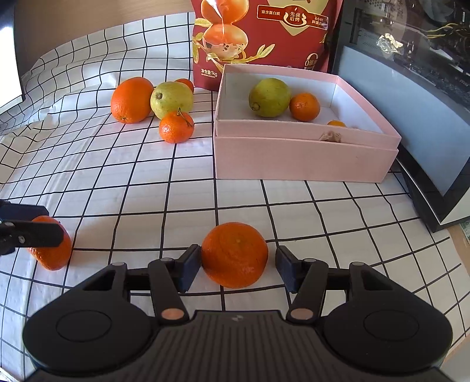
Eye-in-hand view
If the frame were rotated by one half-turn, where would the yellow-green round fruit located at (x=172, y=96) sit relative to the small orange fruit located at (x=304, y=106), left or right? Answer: right
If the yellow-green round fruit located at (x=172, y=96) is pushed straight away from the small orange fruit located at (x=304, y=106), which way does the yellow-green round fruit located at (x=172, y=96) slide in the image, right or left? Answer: left
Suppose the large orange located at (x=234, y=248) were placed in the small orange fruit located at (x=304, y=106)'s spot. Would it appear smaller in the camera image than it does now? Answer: yes
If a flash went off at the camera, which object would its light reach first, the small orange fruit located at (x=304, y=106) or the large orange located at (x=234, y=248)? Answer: the large orange
